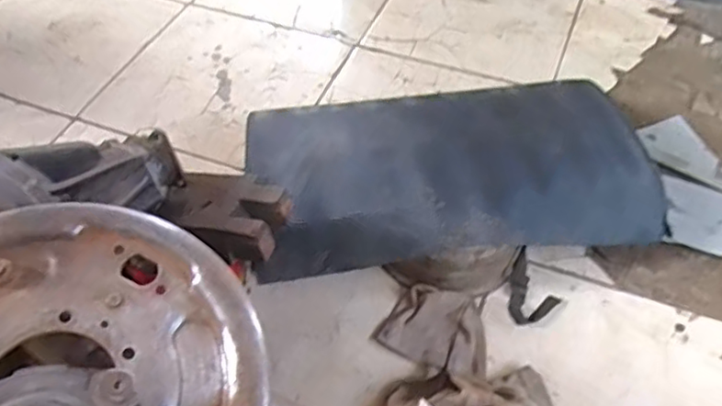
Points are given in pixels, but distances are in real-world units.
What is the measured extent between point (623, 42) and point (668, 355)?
2.093ft

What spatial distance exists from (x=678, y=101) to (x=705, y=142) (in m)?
0.100

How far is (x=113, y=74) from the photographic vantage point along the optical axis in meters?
1.201

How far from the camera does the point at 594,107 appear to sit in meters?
1.014

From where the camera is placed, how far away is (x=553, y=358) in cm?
86.4

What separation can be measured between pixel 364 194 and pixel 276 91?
0.404m

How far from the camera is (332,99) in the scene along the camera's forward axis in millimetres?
1163

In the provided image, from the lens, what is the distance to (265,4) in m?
1.315

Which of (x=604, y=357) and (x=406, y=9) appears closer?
(x=604, y=357)

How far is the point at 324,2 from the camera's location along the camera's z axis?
1.340 metres

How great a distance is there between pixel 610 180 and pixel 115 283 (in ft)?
2.309

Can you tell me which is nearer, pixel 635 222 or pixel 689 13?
pixel 635 222

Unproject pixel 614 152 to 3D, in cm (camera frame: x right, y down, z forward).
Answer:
(37.5, -7.5, 93.8)

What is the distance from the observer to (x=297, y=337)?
34.85 inches

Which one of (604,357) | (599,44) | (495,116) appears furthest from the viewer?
(599,44)

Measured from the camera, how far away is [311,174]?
0.905 m

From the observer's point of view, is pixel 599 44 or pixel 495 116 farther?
pixel 599 44

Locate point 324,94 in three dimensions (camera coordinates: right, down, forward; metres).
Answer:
(-0.067, -0.200, 1.169)

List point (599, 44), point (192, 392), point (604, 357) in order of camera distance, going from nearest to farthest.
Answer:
point (192, 392) < point (604, 357) < point (599, 44)

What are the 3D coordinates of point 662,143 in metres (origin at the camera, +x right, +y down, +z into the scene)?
(0.509, -0.100, 1.072)

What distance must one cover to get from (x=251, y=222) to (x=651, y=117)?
0.771 meters

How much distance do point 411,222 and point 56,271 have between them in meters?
0.483

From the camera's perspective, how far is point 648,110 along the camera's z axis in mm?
1132
